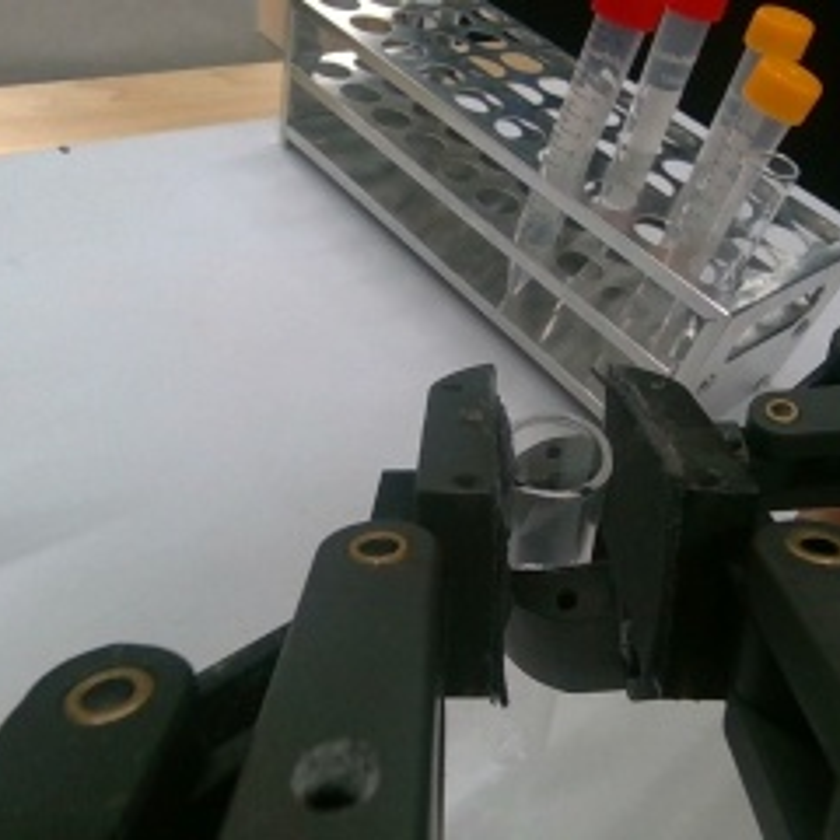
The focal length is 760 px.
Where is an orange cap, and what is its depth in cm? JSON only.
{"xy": [785, 89], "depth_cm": 22.2}
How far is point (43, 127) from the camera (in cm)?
37.5
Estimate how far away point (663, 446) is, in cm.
8.7
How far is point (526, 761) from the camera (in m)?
0.194
